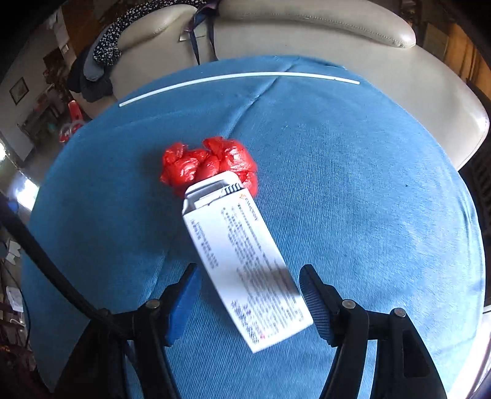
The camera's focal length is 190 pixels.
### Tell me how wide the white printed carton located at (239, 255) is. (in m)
~0.05 m

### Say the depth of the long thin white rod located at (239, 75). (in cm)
~31 cm

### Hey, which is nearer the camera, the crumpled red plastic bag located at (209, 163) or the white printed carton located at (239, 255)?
the white printed carton

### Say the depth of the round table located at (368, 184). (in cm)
~17 cm

